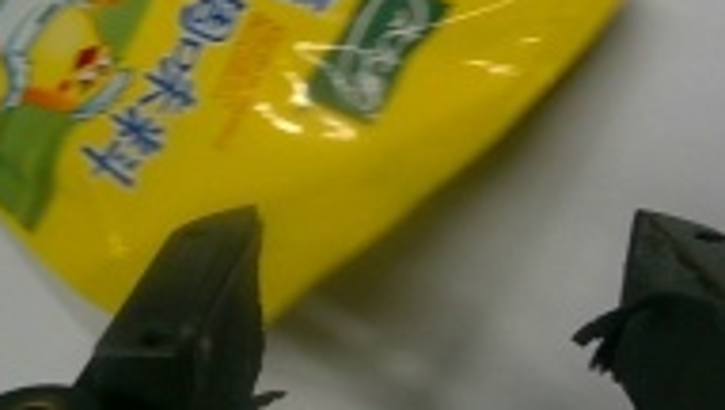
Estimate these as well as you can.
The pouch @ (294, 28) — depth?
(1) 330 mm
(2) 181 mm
2
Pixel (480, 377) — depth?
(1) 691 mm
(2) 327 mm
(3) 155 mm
3
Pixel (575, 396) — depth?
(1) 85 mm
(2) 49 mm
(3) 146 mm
3
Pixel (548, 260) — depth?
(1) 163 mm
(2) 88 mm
1
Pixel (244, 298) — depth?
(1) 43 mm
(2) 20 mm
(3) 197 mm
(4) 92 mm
4
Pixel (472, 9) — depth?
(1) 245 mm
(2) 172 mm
2
